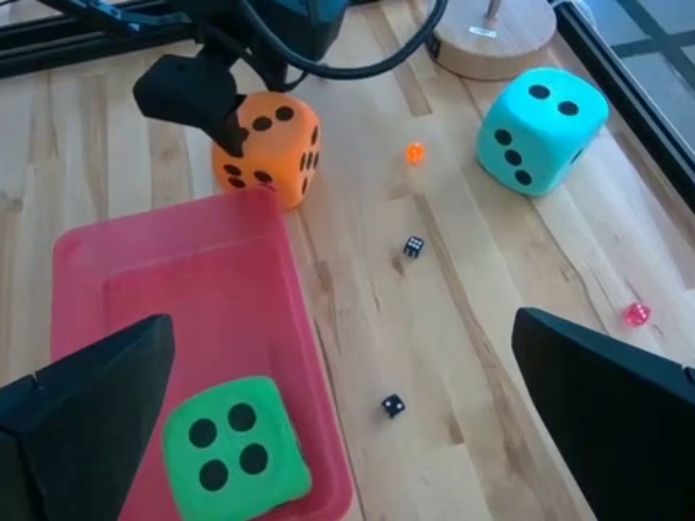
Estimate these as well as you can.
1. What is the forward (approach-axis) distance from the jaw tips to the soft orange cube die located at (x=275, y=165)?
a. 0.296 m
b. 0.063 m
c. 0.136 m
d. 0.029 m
a
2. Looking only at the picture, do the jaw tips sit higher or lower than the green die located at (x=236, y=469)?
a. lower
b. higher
b
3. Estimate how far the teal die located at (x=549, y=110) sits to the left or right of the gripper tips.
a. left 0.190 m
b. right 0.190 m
b
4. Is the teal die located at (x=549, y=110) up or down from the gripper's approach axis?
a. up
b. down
a
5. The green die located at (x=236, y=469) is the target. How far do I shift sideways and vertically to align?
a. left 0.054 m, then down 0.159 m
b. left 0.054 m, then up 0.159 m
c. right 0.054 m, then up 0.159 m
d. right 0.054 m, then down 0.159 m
a
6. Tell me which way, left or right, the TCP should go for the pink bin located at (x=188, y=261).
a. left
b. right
a
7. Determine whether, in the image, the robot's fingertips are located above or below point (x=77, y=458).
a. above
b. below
a
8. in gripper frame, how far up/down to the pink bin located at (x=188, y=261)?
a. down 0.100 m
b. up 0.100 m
a
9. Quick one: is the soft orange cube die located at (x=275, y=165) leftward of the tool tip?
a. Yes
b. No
a
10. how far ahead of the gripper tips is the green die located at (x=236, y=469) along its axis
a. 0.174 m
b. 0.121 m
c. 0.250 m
b
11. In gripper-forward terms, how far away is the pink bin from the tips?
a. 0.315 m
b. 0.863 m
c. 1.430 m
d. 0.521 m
a
